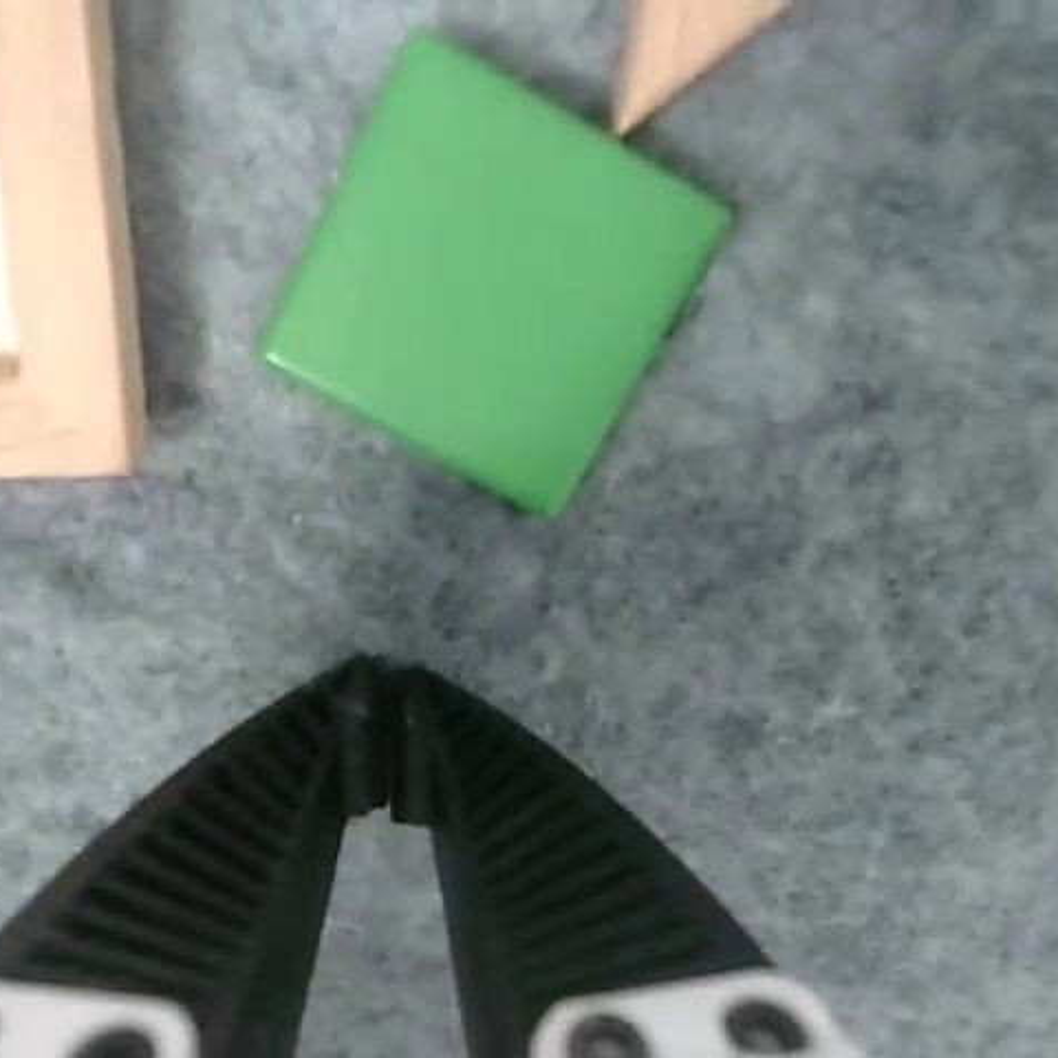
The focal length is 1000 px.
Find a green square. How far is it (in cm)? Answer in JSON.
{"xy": [499, 265], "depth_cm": 9.6}
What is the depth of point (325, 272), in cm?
9.6
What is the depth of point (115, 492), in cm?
11.0
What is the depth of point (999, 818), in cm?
12.4
